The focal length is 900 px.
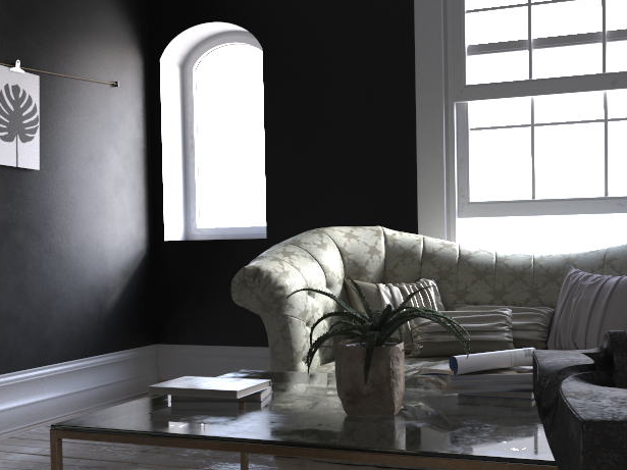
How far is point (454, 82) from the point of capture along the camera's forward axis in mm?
5627

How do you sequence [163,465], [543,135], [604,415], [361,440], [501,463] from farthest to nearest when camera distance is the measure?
[543,135] → [163,465] → [361,440] → [501,463] → [604,415]

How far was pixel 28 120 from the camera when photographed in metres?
5.43

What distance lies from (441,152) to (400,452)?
377 cm

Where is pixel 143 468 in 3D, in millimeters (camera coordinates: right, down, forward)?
(-801, 1099, 4232)

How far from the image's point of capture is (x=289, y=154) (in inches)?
244

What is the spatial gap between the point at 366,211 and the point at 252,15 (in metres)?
1.60

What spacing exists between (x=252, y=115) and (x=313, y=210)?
1014mm

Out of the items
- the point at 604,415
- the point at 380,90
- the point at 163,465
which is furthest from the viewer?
the point at 380,90

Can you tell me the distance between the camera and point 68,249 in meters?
5.76

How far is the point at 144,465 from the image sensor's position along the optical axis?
429 cm

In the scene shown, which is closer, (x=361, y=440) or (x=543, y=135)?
(x=361, y=440)

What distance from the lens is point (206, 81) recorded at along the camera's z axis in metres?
6.85

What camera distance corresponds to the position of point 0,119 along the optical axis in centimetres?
522

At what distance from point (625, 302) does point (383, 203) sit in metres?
2.00

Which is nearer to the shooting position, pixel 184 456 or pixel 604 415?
pixel 604 415

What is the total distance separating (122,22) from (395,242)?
2634mm

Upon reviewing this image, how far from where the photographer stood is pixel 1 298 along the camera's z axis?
17.1ft

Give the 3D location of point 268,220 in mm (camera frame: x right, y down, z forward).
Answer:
(-309, -97, 6262)

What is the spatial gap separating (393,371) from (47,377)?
361cm

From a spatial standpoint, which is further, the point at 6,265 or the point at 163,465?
the point at 6,265

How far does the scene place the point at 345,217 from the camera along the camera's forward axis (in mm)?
6034

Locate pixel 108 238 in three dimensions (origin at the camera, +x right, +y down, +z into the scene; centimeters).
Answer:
(-138, 2, 614)
